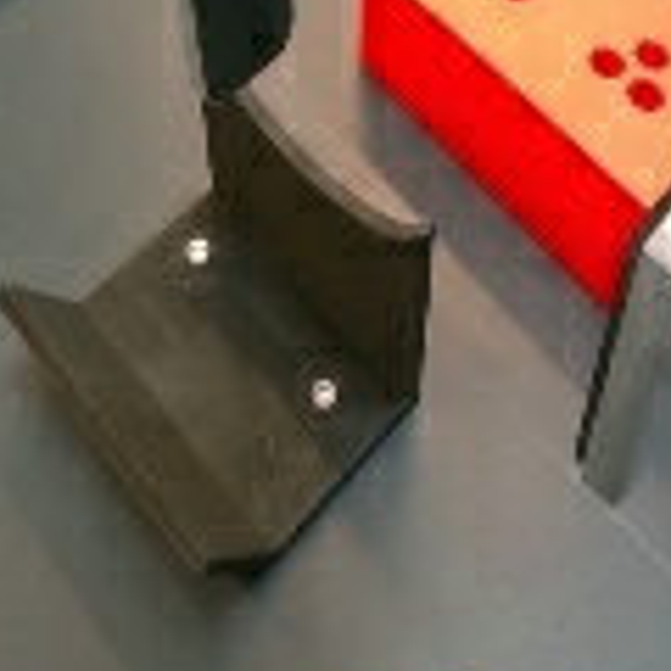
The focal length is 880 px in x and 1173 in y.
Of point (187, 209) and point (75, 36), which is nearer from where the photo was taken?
point (187, 209)

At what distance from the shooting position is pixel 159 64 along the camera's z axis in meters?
0.437

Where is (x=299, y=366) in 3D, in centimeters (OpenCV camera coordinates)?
(-1.4, 0.9, 34.3)

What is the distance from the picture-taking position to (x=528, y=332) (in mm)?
358

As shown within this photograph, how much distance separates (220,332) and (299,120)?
10.5 centimetres

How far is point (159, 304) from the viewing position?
14.07 inches

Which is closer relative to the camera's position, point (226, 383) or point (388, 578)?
point (388, 578)

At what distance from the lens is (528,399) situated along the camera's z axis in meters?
0.343

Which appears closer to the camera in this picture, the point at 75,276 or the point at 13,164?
the point at 75,276

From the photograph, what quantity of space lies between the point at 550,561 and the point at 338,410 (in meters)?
0.089

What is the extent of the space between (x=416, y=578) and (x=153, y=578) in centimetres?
9.3

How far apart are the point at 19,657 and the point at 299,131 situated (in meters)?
0.214

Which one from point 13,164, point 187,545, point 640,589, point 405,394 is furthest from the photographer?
point 13,164

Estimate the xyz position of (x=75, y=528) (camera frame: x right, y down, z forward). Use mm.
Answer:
(-94, 53, 319)

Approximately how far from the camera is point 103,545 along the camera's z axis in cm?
31.6

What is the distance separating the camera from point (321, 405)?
12.94 inches

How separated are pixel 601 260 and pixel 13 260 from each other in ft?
0.809

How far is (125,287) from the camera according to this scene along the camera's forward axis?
362 millimetres

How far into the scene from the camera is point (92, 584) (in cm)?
30.9

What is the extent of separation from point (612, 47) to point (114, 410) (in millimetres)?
229

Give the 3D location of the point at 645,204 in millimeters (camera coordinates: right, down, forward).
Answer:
(116, -37, 323)

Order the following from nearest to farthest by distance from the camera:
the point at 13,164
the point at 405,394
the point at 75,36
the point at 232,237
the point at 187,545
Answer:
the point at 187,545, the point at 405,394, the point at 232,237, the point at 13,164, the point at 75,36

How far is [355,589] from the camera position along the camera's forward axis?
30.6cm
